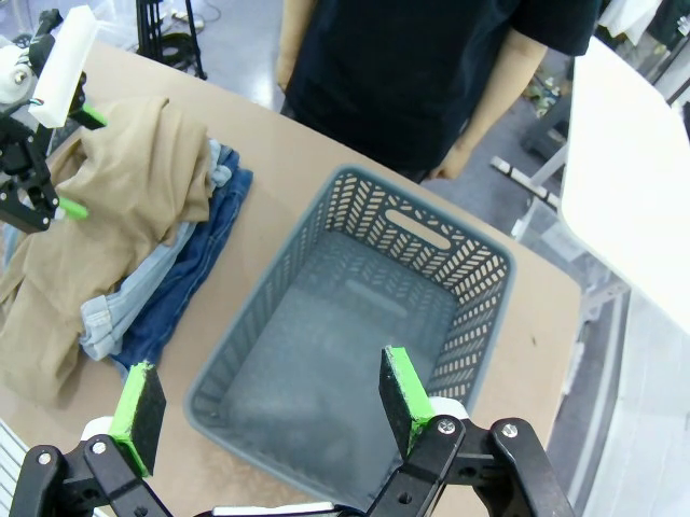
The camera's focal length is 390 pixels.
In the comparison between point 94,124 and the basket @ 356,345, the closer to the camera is point 94,124.
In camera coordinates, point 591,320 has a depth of 1465 mm.
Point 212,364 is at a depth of 309 mm.
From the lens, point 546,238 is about 1495 mm away.
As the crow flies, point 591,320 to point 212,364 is 1670 mm.
